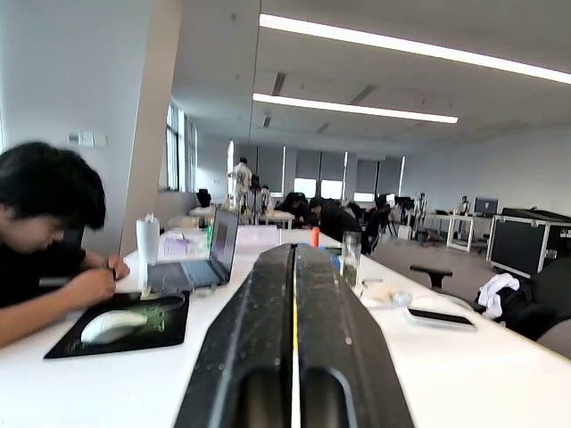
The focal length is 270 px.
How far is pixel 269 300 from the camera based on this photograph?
6.2cm

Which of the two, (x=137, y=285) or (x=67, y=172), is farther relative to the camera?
(x=137, y=285)

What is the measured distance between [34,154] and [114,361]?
48.9 centimetres

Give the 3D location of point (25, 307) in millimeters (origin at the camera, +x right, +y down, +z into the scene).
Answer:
(-526, 146, 530)

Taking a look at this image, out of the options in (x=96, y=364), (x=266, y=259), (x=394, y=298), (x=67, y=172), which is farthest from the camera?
(x=394, y=298)

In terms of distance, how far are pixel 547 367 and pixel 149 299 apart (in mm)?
900

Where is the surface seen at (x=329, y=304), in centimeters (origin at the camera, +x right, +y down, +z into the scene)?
(0.9, 1.6, 6.1)

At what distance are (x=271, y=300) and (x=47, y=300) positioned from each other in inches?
28.37

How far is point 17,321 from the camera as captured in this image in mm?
511

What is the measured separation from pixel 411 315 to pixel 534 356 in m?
0.243

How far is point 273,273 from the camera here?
70 mm

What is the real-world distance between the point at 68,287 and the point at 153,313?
0.608ft

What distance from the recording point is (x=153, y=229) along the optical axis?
1090 millimetres

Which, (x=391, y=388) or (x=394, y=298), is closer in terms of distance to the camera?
(x=391, y=388)

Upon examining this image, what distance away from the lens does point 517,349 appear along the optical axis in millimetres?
573

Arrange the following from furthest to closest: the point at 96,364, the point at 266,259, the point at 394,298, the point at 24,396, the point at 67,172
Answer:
the point at 394,298 → the point at 67,172 → the point at 96,364 → the point at 24,396 → the point at 266,259

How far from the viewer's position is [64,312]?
585 mm

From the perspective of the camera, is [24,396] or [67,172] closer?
[24,396]

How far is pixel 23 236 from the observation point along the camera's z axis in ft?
1.961

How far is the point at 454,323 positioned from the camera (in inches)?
26.31

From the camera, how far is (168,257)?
3.693ft

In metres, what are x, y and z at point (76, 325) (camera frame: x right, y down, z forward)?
(-0.461, 0.197, 0.581)

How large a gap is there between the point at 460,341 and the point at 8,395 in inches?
31.96
